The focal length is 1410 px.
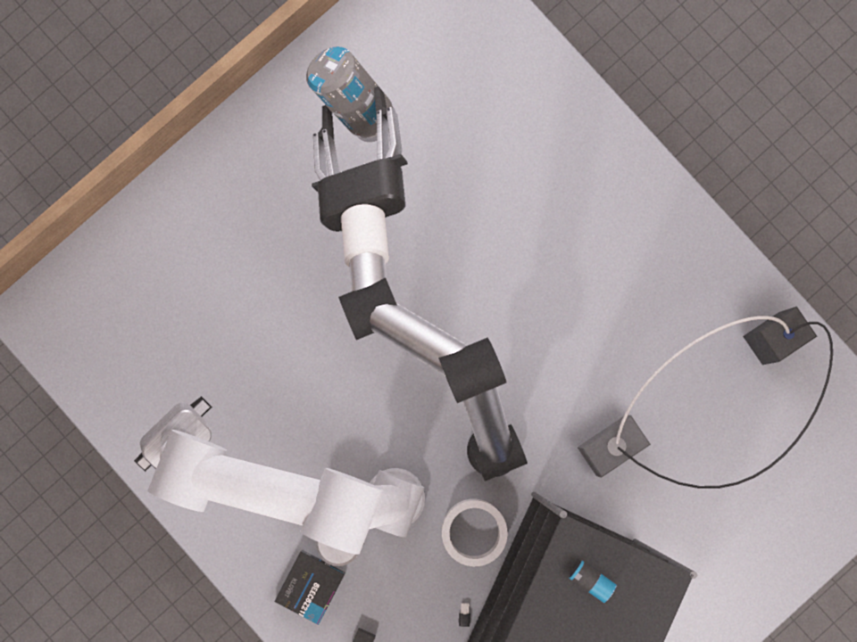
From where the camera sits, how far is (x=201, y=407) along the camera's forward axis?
1.802 m

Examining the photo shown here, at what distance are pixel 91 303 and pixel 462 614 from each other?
744 millimetres

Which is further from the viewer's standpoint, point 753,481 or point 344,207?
point 753,481

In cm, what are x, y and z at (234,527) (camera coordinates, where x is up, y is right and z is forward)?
(-31.6, -29.7, 215.5)

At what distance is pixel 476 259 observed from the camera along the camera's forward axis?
2.184 meters

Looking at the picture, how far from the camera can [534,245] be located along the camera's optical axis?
2186 millimetres

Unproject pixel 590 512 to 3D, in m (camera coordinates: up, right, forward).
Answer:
(-0.293, 0.248, 2.155)

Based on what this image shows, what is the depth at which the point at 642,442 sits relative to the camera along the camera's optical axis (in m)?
2.093

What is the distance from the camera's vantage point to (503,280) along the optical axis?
2.182m

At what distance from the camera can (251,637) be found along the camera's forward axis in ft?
9.451

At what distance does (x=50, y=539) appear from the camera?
289.6 centimetres

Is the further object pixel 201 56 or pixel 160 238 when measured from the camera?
pixel 201 56

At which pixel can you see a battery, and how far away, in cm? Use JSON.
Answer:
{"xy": [593, 581], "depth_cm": 164.5}

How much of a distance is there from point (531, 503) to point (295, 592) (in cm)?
38.0

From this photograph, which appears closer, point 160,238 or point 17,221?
point 160,238

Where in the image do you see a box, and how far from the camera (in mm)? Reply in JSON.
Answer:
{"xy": [310, 587], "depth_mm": 2120}

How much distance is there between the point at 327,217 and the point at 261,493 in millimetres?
453

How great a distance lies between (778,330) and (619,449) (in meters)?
0.291

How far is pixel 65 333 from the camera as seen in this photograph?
2177 mm
